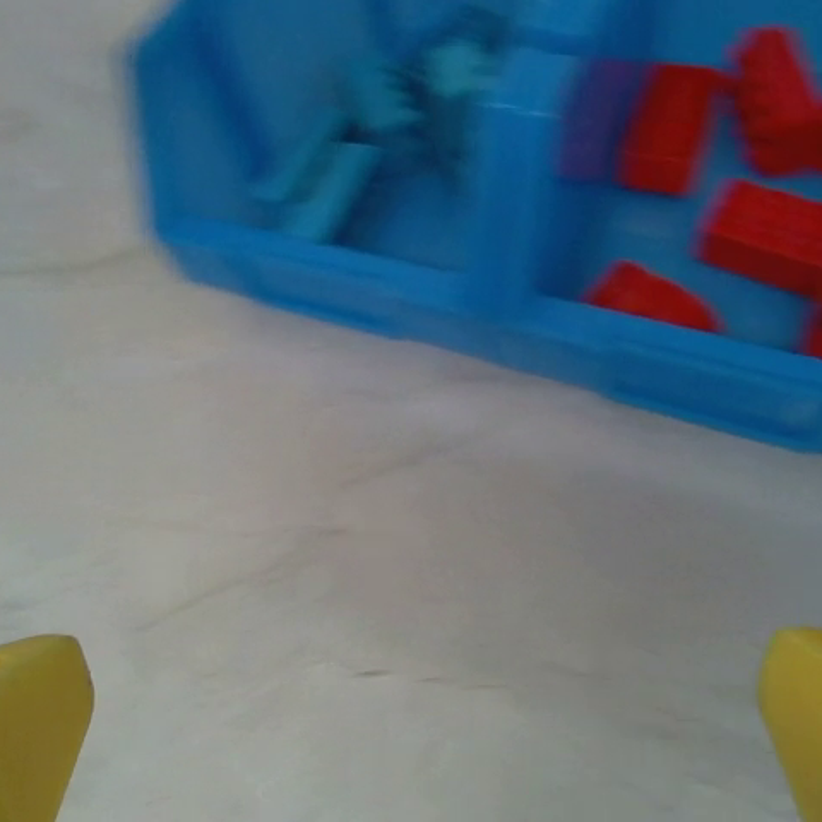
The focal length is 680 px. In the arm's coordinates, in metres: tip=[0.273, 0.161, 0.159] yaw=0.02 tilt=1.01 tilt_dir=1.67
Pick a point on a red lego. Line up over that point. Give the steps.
Red lego: at (668, 129)
Spot straight below the gripper: (486, 754)
Gap right in the image ≈ 0.100 m
Gap up in the image ≈ 0.246 m
Image right, in the arm's axes = (cos(yaw), sin(yaw)) = (cos(0.02), sin(0.02)) = (1.000, 0.020)
Image up, in the arm's axes = (-sin(yaw), cos(yaw)) = (-0.020, 1.000)
Move = gap right * image right + gap up * image up = 0.100 * (1.000, 0.020) + 0.246 * (-0.020, 1.000) = (0.095, 0.248) m
New position = tip + move = (0.273, 0.161) + (0.095, 0.248) = (0.368, 0.409) m
Distance to move = sqrt(0.095^2 + 0.248^2) = 0.266 m
Already lined up (within 0.02 m)? 0.266 >= 0.02, so no
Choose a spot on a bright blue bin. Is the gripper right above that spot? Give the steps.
Bright blue bin: at (478, 266)
Spot straight below the gripper: (486, 754)
Gap right in the image ≈ 0.011 m
Gap up in the image ≈ 0.141 m
Image right, in the arm's axes = (cos(yaw), sin(yaw)) = (cos(0.02), sin(0.02)) = (1.000, 0.020)
Image up, in the arm's axes = (-sin(yaw), cos(yaw)) = (-0.020, 1.000)
Move = gap right * image right + gap up * image up = 0.011 * (1.000, 0.020) + 0.141 * (-0.020, 1.000) = (0.008, 0.141) m
New position = tip + move = (0.273, 0.161) + (0.008, 0.141) = (0.281, 0.302) m
Distance to move = sqrt(0.008^2 + 0.141^2) = 0.141 m
Lined up (within 0.02 m)? 0.141 >= 0.02, so no
